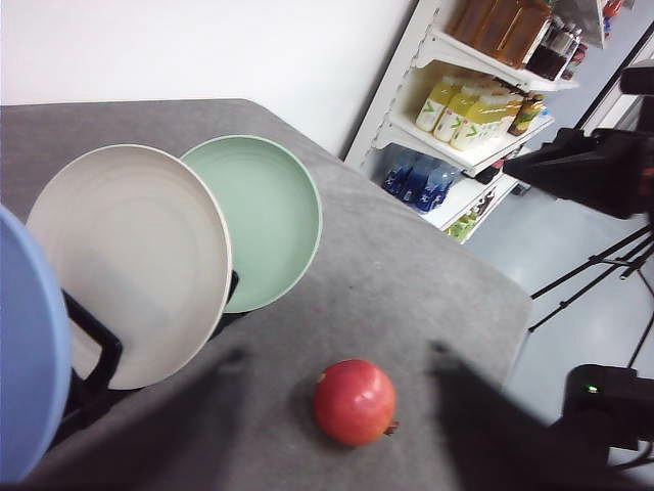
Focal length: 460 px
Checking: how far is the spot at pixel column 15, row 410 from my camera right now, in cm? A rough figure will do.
28cm
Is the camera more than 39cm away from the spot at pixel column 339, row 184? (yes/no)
yes
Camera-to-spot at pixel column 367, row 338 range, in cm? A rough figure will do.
61cm
